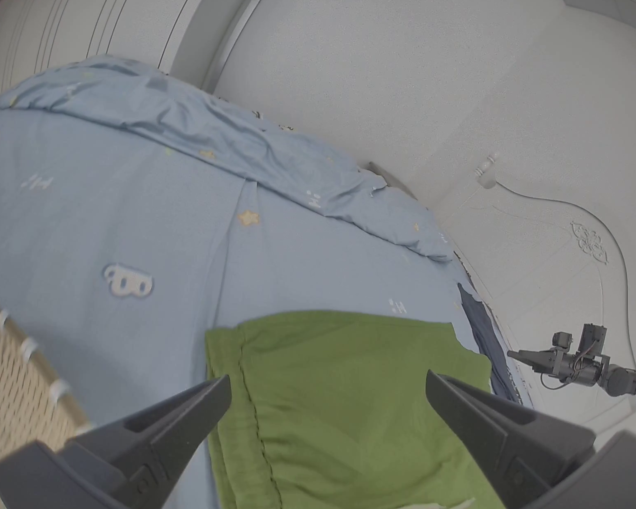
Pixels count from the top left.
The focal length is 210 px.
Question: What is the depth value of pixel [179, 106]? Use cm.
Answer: 35.1

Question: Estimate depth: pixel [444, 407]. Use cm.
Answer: 6.7

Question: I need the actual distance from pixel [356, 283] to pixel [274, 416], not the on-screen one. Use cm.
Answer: 25.7

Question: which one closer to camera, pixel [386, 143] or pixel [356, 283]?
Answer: pixel [356, 283]

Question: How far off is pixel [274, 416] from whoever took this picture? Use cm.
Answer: 13.4

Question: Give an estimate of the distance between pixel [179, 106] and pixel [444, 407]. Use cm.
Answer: 58.0

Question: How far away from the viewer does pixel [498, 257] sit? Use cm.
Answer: 82.0

